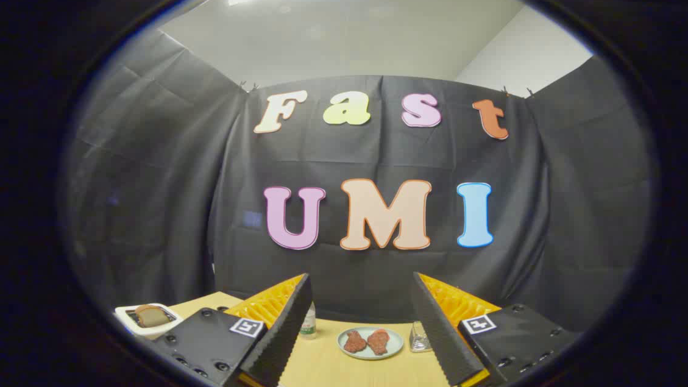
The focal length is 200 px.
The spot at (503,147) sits 68.2 centimetres from the camera.
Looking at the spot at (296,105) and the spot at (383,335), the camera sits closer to the spot at (383,335).
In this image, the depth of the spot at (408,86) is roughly 83.6 centimetres.
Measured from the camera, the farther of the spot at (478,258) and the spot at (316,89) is the spot at (316,89).
